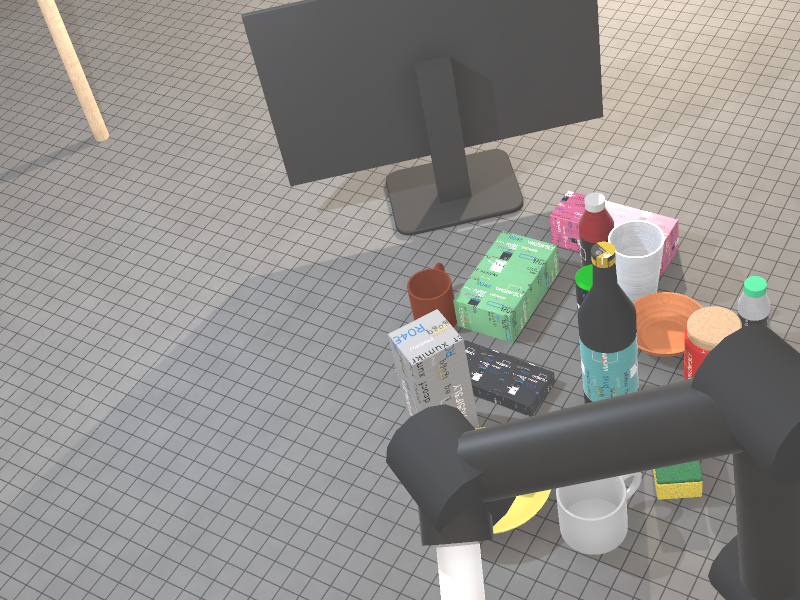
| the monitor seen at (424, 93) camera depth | 1.9 m |
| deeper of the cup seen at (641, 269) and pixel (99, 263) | Pixel (99, 263) |
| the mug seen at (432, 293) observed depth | 1.9 m |
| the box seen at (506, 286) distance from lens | 1.8 m |
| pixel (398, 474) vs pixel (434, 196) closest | Pixel (398, 474) |
